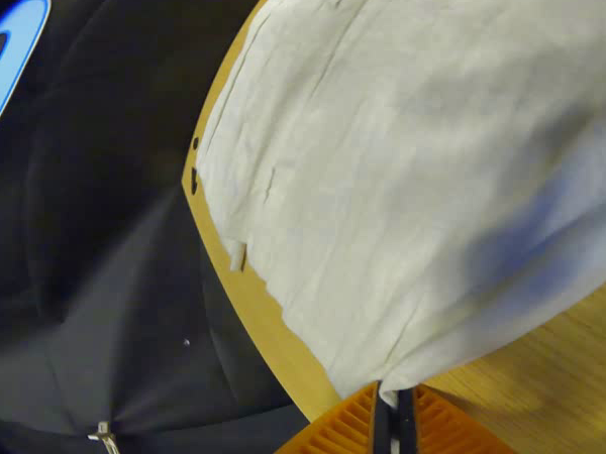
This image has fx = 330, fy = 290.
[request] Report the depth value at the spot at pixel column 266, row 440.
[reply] Approx. 19.2in.
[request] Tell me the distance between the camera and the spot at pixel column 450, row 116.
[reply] Approx. 4.8in.
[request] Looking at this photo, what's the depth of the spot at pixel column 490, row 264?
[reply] Approx. 4.2in.
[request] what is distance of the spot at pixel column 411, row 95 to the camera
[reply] Approx. 5.6in.
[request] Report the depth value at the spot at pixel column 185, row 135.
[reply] Approx. 22.2in.
